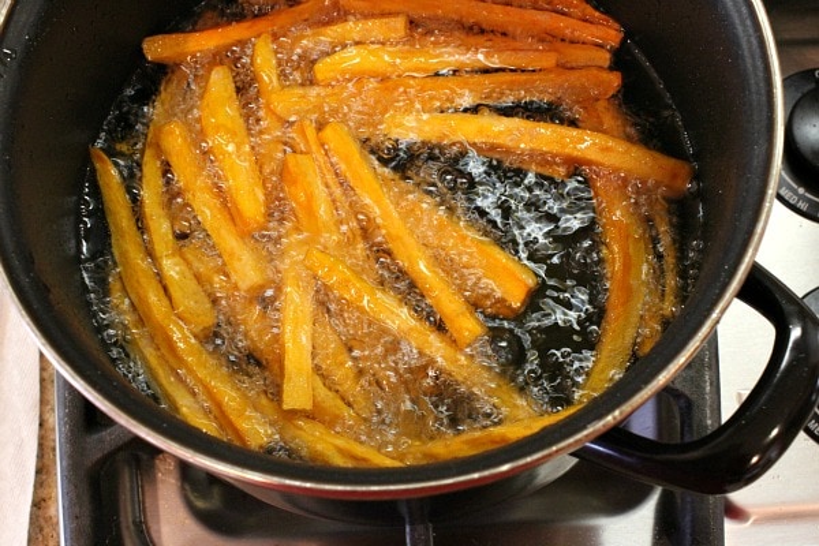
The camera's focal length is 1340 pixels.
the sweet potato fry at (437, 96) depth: 43 centimeters.
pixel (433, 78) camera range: 43 centimeters.
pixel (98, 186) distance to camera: 43 centimeters.
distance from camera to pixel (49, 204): 41 centimeters.
